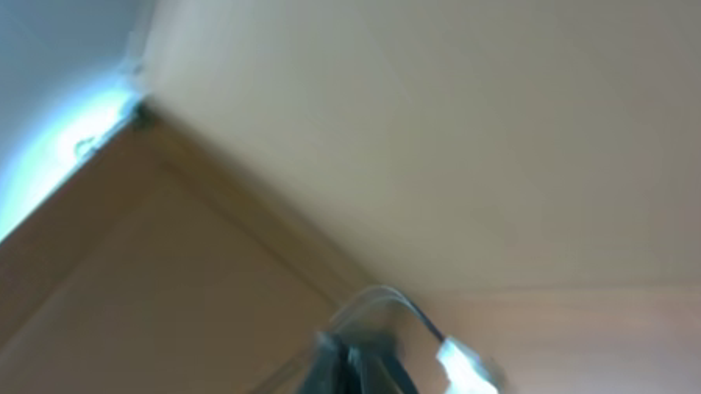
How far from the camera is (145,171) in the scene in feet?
3.536

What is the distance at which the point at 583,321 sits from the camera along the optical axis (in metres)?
0.704

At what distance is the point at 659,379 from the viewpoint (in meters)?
0.562

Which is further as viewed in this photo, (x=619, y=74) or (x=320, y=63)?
(x=320, y=63)

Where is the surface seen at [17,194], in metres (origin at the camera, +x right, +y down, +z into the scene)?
(-0.673, -0.005, 1.015)

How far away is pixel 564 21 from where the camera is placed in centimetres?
43.5

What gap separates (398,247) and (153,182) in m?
0.538

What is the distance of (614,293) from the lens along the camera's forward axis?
0.690 metres

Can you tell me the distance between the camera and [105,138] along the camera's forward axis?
1066mm

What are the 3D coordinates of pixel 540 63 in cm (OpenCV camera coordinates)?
(18.3, -12.8, 48.2)

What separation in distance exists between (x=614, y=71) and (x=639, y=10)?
0.065m

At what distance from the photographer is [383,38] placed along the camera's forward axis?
1.889 feet

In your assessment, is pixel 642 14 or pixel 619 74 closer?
pixel 642 14

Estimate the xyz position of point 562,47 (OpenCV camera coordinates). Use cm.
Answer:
(19.3, -13.6, 45.7)

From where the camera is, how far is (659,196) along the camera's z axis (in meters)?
0.532

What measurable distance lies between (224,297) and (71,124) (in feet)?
1.525

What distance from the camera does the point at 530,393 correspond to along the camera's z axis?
2.278 ft

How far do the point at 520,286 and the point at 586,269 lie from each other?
15.8 cm

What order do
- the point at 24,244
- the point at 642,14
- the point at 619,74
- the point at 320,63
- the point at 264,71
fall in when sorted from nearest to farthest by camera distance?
the point at 642,14 → the point at 619,74 → the point at 320,63 → the point at 264,71 → the point at 24,244

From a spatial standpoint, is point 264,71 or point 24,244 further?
point 24,244

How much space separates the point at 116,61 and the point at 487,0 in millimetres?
751

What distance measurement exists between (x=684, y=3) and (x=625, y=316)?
0.422m

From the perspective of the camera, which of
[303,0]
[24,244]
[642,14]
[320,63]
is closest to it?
[642,14]
